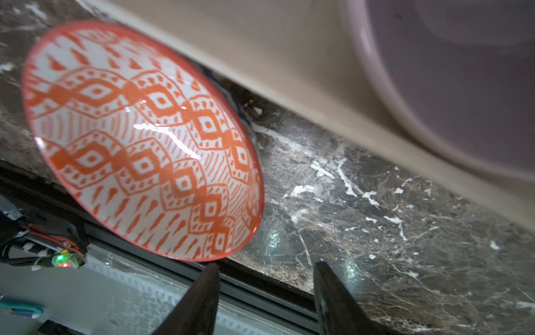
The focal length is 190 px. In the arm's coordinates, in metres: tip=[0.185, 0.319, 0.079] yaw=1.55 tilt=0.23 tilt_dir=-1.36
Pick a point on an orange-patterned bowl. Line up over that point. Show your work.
Orange-patterned bowl: pixel (138, 139)
Where the gripper would land: (283, 190)
Gap right in the picture ≈ -0.096 m
Gap up in the picture ≈ 0.043 m
Picture right, in the arm's axes = (cos(yaw), sin(yaw)) = (cos(1.55), sin(1.55)) = (0.021, 1.000)
Picture up, in the arm's axes = (-sin(yaw), cos(yaw)) = (-1.000, 0.021)
Move = gap right × picture right + gap up × picture up = -0.096 × (0.021, 1.000) + 0.043 × (-1.000, 0.021) = (-0.045, -0.095) m
New position = tip + move = (0.185, 0.319) + (-0.045, -0.095) = (0.140, 0.224) m
Length of the move = √((-0.045)² + (-0.095)²) = 0.105 m
Lined up before moving (within 0.02 m)? 0.105 ≥ 0.02, so no
